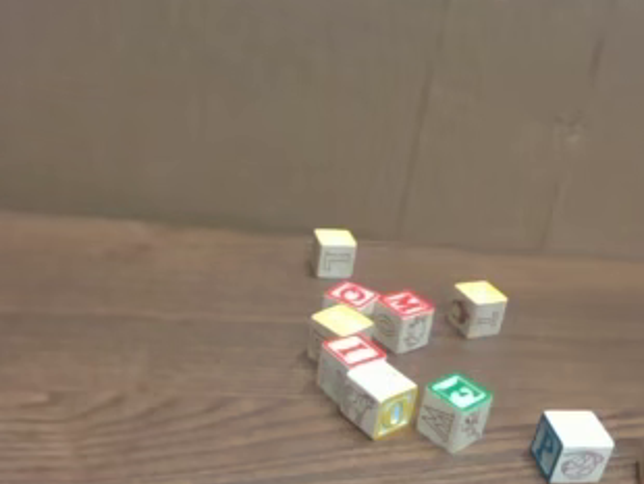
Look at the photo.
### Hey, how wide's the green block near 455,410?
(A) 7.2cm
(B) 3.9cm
B

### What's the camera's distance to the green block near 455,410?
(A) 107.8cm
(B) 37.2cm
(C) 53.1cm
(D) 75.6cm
B

